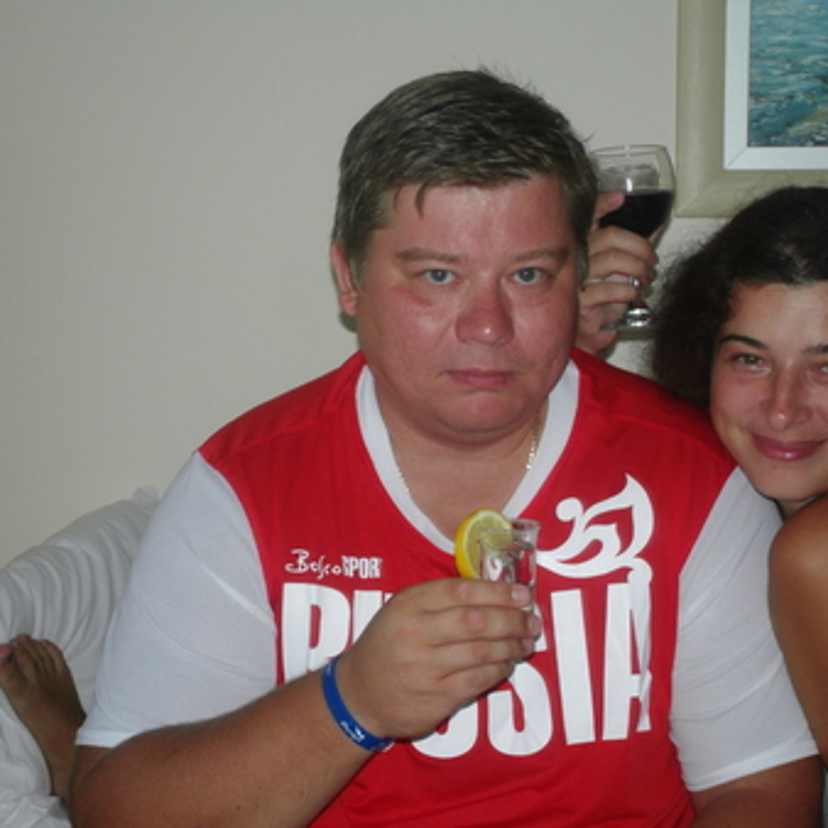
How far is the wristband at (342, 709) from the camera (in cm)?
173.0
